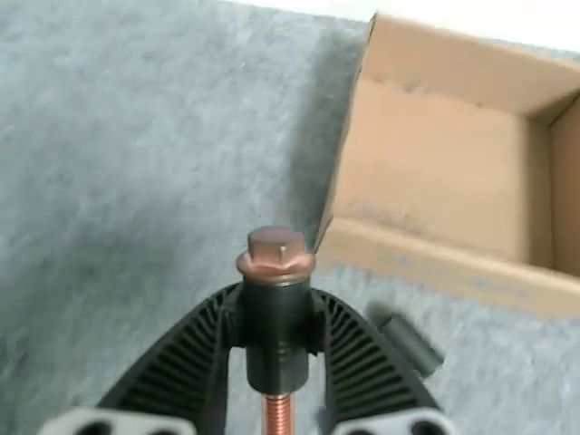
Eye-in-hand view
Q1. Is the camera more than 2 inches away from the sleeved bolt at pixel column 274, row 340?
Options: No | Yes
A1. Yes

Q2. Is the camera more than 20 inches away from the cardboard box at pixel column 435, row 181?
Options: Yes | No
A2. No

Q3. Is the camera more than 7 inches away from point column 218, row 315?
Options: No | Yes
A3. No

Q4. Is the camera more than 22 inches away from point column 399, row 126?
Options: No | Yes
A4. No

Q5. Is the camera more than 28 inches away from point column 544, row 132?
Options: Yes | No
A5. No

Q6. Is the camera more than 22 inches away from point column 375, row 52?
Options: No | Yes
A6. No

